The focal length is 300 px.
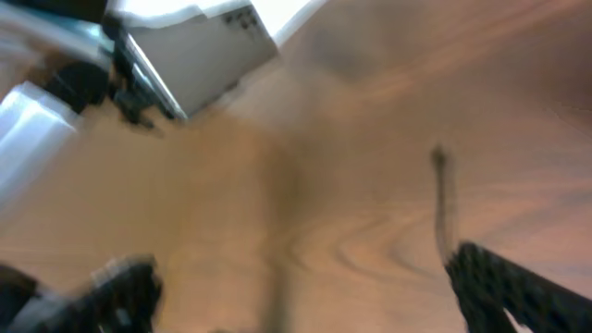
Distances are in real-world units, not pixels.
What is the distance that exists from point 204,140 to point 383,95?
808 mm

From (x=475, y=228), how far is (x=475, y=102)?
144mm

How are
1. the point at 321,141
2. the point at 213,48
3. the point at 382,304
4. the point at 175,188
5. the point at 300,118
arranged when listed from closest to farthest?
the point at 213,48
the point at 382,304
the point at 321,141
the point at 300,118
the point at 175,188

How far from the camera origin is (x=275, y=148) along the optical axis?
0.701 meters

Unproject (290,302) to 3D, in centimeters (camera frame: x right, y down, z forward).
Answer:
(-0.4, 23.4, 51.2)

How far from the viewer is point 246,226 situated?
71.5cm

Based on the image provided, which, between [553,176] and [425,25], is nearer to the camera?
[553,176]

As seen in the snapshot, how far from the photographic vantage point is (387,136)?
0.437 meters

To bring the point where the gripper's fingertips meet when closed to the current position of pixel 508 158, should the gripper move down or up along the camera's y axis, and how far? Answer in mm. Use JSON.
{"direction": "up", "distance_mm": 42}

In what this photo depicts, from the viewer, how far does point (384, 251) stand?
389 millimetres

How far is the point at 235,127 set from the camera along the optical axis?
0.954 metres

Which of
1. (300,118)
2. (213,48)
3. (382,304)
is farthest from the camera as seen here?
(300,118)

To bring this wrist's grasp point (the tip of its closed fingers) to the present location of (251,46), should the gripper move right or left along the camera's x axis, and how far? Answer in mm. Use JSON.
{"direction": "left", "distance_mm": 47}

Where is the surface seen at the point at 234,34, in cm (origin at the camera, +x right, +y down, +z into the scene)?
(-6.4, -14.2, 32.6)

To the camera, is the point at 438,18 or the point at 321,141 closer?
the point at 438,18

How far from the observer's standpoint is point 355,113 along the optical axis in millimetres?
506

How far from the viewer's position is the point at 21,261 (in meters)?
0.782

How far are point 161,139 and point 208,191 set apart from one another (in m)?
0.250

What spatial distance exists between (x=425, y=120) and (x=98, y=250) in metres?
0.947

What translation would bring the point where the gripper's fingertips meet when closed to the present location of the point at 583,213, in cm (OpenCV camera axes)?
(23.8, 0.5, 15.0)

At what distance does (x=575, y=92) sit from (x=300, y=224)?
408 millimetres

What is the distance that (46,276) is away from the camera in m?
0.805

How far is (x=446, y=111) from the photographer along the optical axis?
1.214ft

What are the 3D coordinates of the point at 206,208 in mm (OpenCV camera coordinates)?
(-279, 140, 967)

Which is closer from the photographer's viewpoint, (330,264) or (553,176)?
(553,176)

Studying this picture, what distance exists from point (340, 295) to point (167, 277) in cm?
74.3

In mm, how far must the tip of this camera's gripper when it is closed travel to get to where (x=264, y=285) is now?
538
